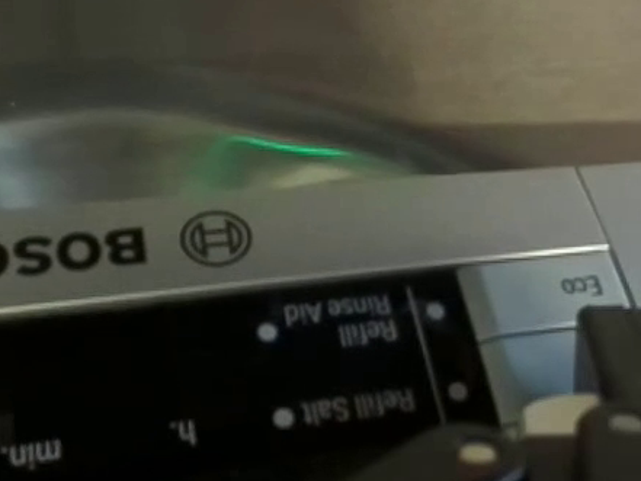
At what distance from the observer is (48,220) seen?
0.180 m

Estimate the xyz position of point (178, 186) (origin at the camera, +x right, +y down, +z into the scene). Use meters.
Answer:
(-0.026, -0.010, 0.201)

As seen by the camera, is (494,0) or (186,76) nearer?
(186,76)

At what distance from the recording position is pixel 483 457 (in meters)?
0.116

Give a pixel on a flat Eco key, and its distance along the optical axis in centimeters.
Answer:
(541, 295), 18.2 centimeters

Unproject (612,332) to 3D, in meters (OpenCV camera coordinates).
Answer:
(0.043, 0.013, 0.152)

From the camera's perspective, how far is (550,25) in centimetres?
24.7

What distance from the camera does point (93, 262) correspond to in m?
0.177

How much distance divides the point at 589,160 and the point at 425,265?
5.6 centimetres

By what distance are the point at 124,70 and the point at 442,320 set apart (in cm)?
8.9

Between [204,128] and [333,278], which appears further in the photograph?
[204,128]

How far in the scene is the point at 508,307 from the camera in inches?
7.08

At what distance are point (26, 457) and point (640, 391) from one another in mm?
87

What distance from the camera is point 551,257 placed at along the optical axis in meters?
0.187

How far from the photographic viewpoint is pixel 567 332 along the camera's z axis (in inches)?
7.03

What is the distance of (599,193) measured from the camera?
0.648ft

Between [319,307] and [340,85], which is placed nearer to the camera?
[319,307]

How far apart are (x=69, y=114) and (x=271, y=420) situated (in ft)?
0.266
